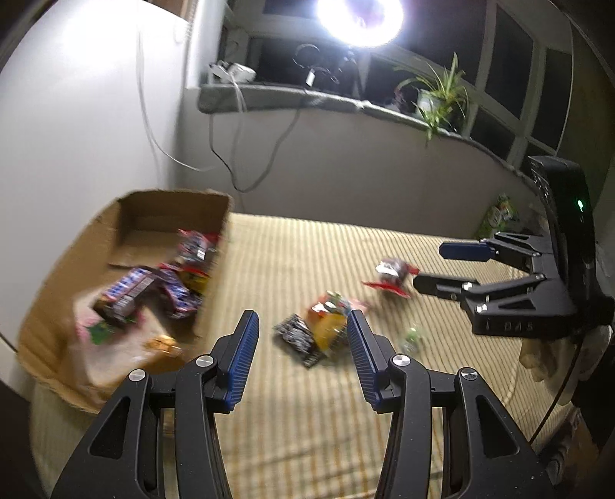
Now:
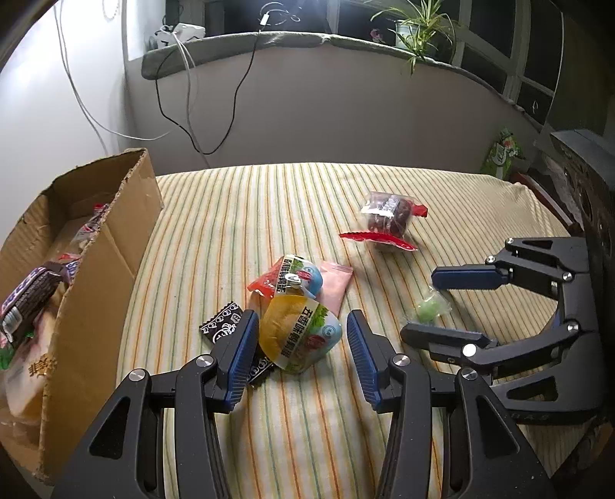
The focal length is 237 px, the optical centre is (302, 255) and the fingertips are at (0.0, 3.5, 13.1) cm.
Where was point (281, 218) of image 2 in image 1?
[322, 265]
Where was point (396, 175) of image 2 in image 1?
[401, 241]
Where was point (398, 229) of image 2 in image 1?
[399, 283]
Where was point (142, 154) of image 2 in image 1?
[228, 200]
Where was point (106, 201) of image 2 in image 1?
[190, 228]
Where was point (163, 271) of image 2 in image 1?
[241, 291]
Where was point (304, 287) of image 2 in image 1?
[342, 311]
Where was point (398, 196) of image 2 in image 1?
[401, 261]
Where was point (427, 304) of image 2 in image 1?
[412, 331]
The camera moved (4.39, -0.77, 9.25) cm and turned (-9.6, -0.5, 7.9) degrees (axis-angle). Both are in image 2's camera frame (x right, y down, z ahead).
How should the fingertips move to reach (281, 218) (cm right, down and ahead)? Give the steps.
Same point in image 1: (322, 265)
Lens distortion: small
Corrected for the turn = (322, 265) rotated by (9.6, 0.5, -7.9) degrees = (323, 222)
Parallax in x = 323 - 281 = 42 px
Pixels from centre = 323 - 302 = 21 px
Depth = (focal length * move right - pixels from centre * move ahead) / parallax = (237 * 4.39 - 21 * 9.25) / 42 = (1040.43 - 194.25) / 42 = 846.18 / 42 = 20.1 cm
Right of the camera = (x - centre x) * depth / focal length = (281 - 302) * 20.1 / 237 = -1.8 cm
Down from the camera = (y - centre y) * depth / focal length = (218 - 255) * 20.1 / 237 = -3.1 cm
From the fingertips = (right, down, depth) - fingertips = (-1.8, -3.1, 20.1) - (0.0, 3.5, 13.1) = (-1.8, -6.6, 7.0) cm
Would the fingertips close on that exact spot? no
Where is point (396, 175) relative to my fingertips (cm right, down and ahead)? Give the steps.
Same point in image 1: (401, 241)
Lens distortion: too large to triangulate
Estimated depth: about 26.5 cm
Right of the camera: about 11.5 cm
Down from the camera: about -9.8 cm
From the fingertips = (right, down, depth) - fingertips = (11.5, -9.8, 26.5) - (0.0, 3.5, 13.1) = (11.5, -13.3, 13.4) cm
Would the fingertips close on that exact spot? no
